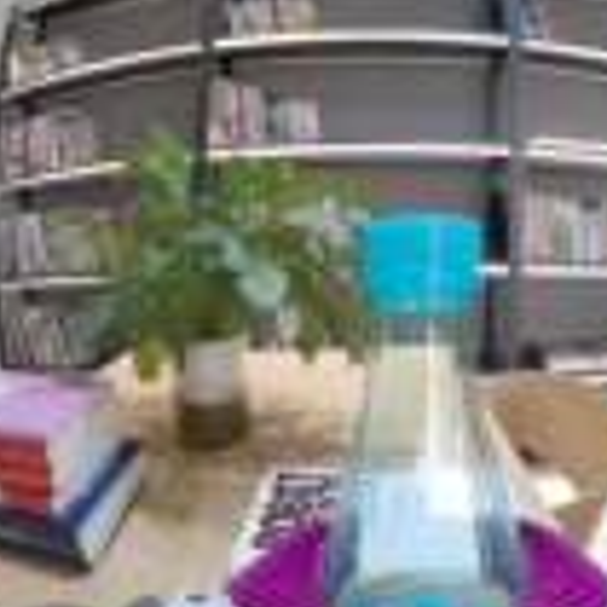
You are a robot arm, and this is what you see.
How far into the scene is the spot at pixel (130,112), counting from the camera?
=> Close to 1.996 metres.
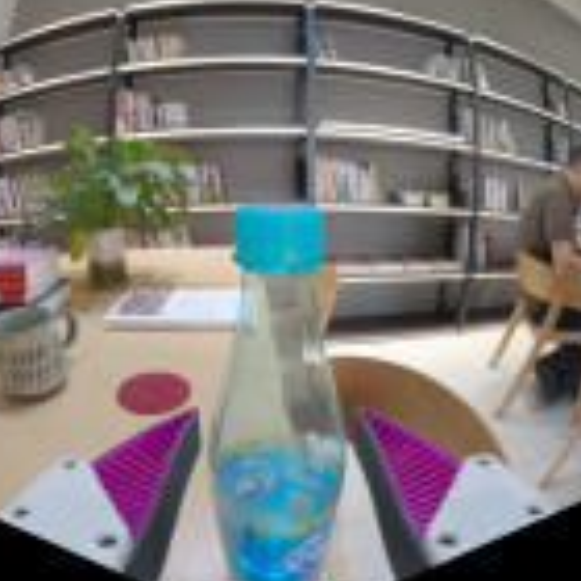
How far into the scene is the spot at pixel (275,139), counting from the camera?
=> Close to 2.053 metres.
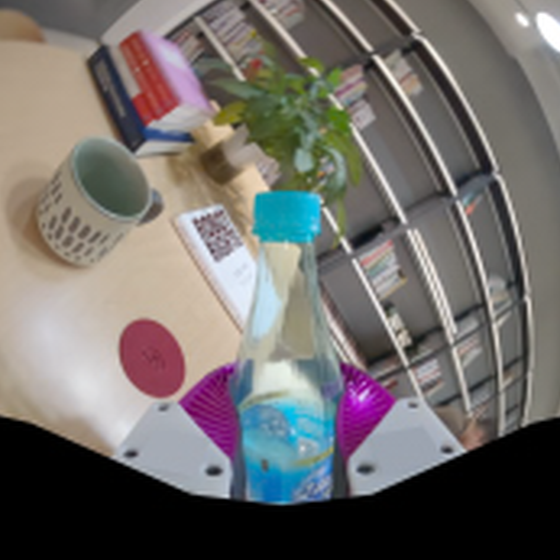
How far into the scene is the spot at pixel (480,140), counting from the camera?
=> Close to 1.368 metres.
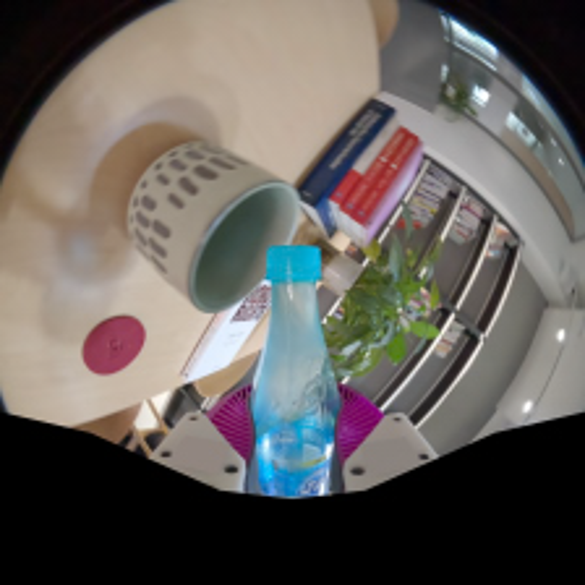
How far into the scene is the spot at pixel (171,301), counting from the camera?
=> Close to 0.231 metres.
